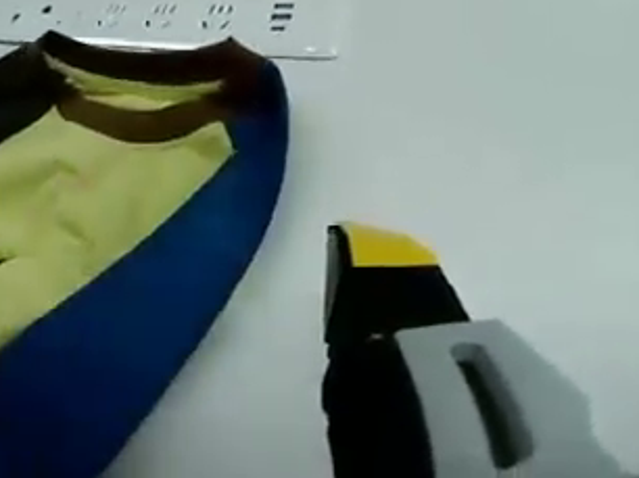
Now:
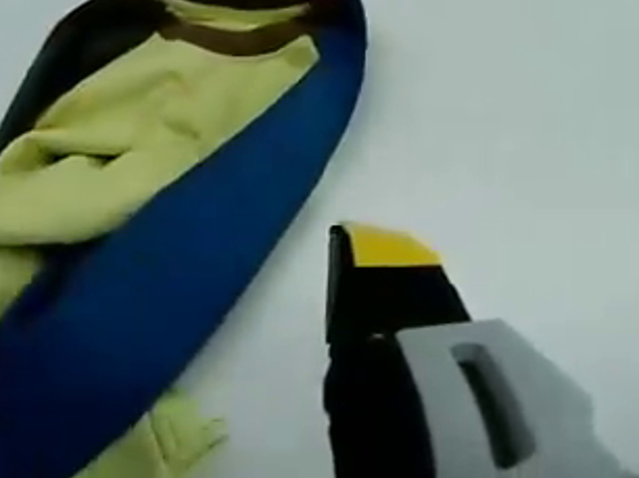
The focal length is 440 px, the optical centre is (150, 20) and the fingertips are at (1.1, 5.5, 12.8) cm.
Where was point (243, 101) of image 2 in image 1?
[145, 202]
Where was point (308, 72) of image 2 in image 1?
[223, 164]
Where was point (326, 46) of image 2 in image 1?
[241, 136]
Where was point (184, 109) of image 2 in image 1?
[80, 207]
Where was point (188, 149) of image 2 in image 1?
[84, 257]
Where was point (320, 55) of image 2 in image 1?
[234, 146]
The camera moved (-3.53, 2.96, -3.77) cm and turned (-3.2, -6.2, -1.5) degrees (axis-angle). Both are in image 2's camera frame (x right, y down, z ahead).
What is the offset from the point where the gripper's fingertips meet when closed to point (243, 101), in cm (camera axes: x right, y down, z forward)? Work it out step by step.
Same point in image 1: (145, 202)
Lens distortion: too large to triangulate
Depth by eye ≈ 24.2 cm
Right of the camera ≈ 5.3 cm
Down from the camera ≈ 4.6 cm
From the fingertips = (right, down, depth) - fingertips = (5.3, 4.6, 24.2) - (1.1, 5.5, 12.8) = (4.2, -0.9, 11.4) cm
Between the fingers? no
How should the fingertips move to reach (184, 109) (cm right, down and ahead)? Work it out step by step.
Same point in image 1: (80, 207)
Lens distortion: too large to triangulate
Depth by eye ≈ 25.4 cm
Right of the camera = (x - centre x) × depth / focal length = (184 - 150) × 25.4 / 440 = 2.0 cm
Down from the camera = (y - centre y) × depth / focal length = (109 - 20) × 25.4 / 440 = 5.1 cm
From the fingertips = (right, down, depth) - fingertips = (2.0, 5.1, 25.4) - (1.1, 5.5, 12.8) = (0.9, -0.4, 12.6) cm
Between the fingers? no
